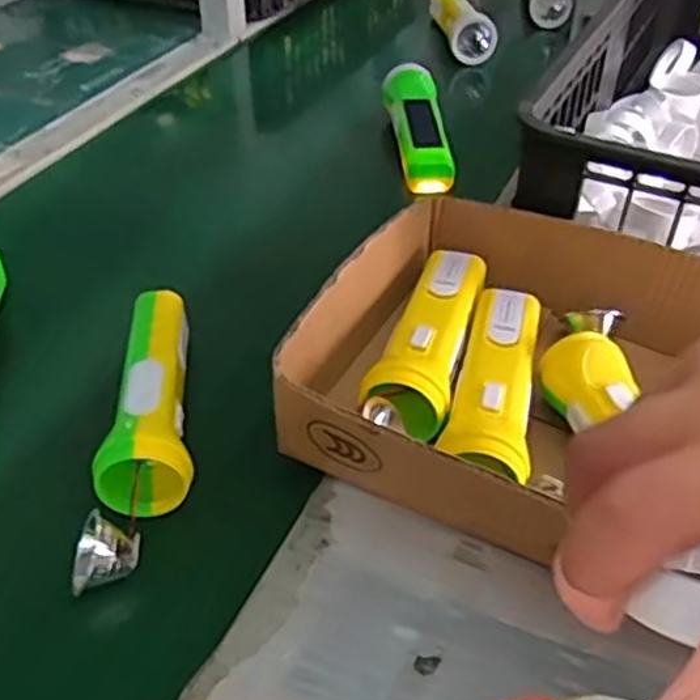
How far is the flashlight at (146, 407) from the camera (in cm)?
49.0
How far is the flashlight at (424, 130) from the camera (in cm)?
76.2
